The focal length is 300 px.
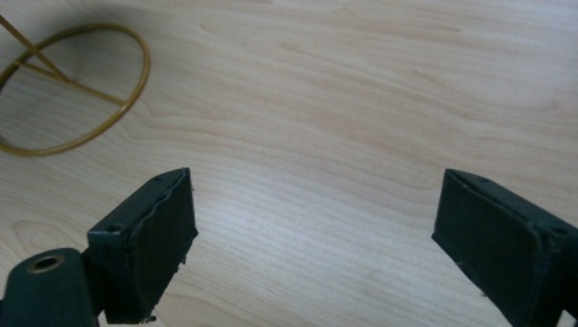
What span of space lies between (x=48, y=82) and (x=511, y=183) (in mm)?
396

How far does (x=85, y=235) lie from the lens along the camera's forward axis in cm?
20.6

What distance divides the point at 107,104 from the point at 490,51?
0.326m

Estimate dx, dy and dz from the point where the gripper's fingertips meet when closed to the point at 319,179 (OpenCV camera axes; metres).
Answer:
(0.013, 0.004, 0.091)

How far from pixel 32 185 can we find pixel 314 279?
22.9cm

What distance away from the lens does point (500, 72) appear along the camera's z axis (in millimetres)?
225

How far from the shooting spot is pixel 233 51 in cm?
27.2

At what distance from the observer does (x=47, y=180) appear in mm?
231

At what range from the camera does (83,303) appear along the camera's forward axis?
50 millimetres

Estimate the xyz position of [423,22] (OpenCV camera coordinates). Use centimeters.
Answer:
(11.9, -12.4, 26.0)

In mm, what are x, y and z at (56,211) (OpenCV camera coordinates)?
(-171, 36, 217)

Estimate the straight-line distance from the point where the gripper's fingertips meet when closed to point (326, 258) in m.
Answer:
0.086

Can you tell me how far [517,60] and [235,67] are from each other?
0.747ft

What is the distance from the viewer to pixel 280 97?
24.1 cm

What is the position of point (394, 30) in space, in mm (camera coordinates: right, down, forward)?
(93, -117, 259)

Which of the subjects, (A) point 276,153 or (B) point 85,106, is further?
(B) point 85,106

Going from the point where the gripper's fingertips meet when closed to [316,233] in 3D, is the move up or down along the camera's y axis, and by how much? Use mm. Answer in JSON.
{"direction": "down", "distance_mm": 38}

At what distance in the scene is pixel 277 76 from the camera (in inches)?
9.89

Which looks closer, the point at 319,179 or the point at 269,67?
the point at 319,179

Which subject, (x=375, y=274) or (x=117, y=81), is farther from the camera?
(x=117, y=81)

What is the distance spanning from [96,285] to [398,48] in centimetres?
26.1

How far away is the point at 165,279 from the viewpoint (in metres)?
0.075

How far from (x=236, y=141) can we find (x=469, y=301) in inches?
7.05

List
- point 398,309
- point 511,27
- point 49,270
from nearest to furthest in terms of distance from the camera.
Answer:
point 49,270 < point 398,309 < point 511,27

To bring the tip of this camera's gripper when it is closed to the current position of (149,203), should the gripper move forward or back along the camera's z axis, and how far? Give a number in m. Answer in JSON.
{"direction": "back", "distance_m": 0.042}

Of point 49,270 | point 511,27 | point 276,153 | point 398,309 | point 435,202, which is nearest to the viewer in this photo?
point 49,270

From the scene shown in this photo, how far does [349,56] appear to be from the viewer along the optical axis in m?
0.252
